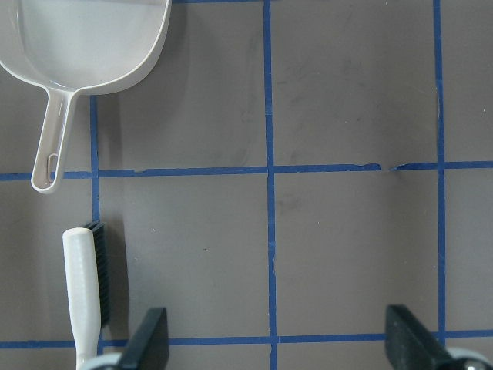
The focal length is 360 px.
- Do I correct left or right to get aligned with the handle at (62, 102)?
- left
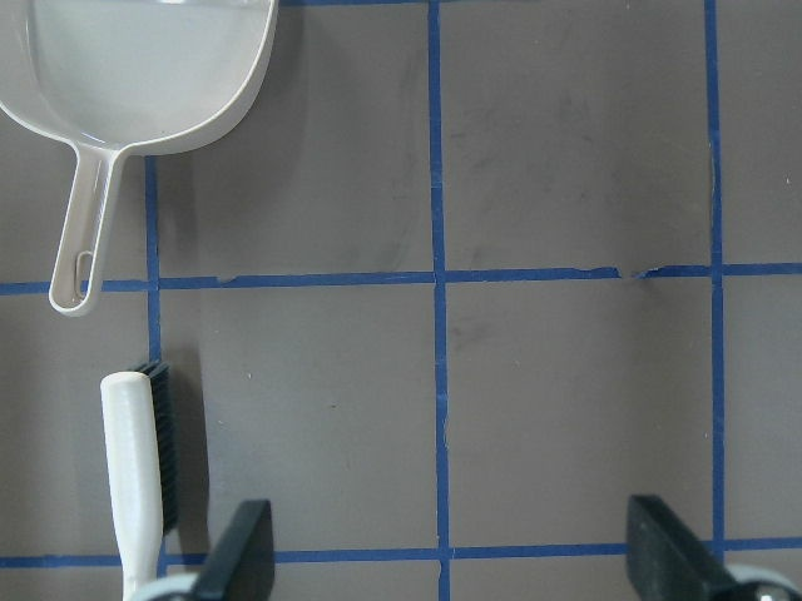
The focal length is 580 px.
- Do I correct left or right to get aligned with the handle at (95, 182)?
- left
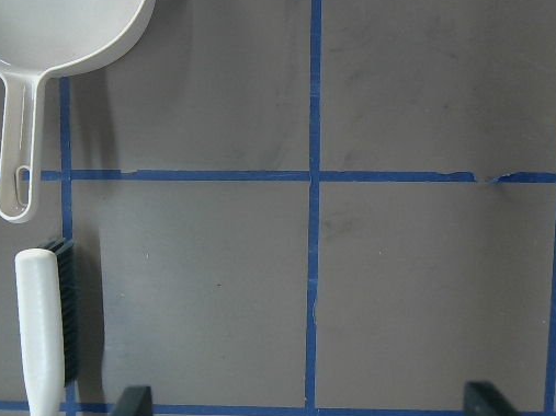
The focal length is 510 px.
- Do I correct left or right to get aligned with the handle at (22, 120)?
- left
